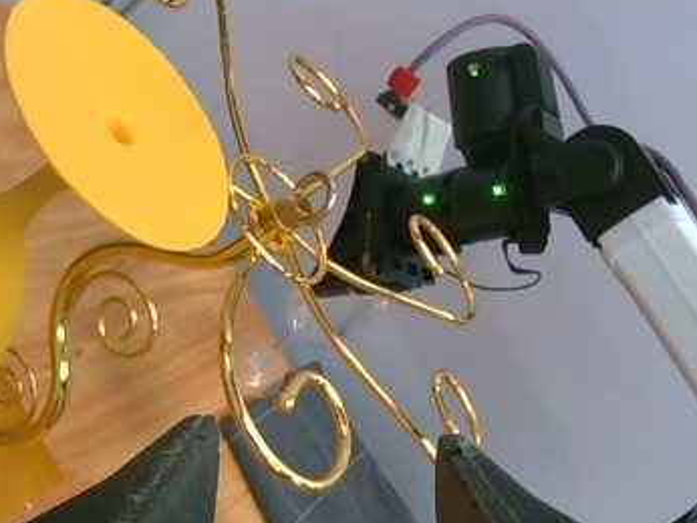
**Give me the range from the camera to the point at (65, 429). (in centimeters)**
Roughly 57.0 cm from the viewpoint.

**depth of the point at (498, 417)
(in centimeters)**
It's 83.0 cm away.

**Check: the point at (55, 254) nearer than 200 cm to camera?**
yes

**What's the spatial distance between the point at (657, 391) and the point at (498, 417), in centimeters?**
approx 16.2 cm

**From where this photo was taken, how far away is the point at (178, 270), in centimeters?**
Close to 77.4 cm.

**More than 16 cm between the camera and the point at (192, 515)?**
no

